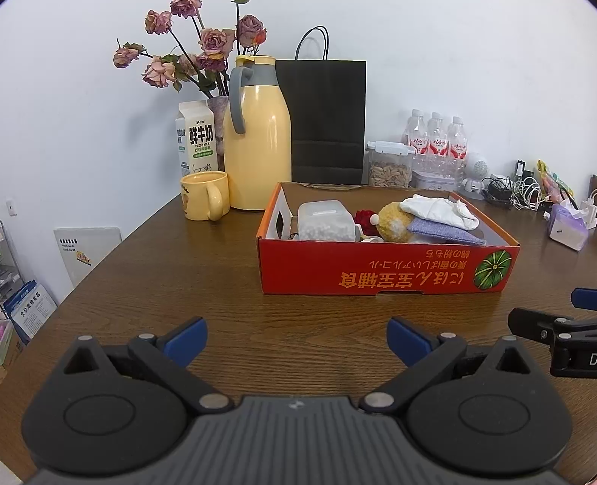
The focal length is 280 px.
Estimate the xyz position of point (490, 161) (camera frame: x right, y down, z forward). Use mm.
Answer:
(604, -257, 711)

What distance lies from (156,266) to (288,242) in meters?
0.217

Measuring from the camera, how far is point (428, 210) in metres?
0.340

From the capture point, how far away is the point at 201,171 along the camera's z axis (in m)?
0.609

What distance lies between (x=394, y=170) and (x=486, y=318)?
442mm

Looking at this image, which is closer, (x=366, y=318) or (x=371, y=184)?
(x=366, y=318)

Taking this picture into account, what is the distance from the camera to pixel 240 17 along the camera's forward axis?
57.5cm

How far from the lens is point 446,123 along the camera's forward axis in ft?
2.213

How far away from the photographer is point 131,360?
0.078m

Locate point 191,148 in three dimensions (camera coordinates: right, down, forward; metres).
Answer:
(-0.239, -0.210, 0.573)

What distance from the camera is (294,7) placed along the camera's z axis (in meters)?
0.559

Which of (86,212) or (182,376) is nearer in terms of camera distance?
(182,376)

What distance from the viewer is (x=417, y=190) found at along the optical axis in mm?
479

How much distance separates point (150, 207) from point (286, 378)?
822 mm

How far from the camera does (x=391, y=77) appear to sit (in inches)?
25.11

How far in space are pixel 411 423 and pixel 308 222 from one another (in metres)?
0.281

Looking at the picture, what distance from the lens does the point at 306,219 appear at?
32.5 cm

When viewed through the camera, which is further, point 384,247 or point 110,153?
point 110,153

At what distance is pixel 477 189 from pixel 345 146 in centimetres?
43.4

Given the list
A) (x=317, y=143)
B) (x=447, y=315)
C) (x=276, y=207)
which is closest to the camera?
(x=447, y=315)

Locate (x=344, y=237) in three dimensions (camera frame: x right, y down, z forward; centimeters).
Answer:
(5.3, -0.6, 32.4)

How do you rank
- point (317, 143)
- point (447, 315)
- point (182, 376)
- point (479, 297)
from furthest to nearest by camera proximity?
point (317, 143) → point (479, 297) → point (447, 315) → point (182, 376)

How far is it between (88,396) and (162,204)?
2.923 ft
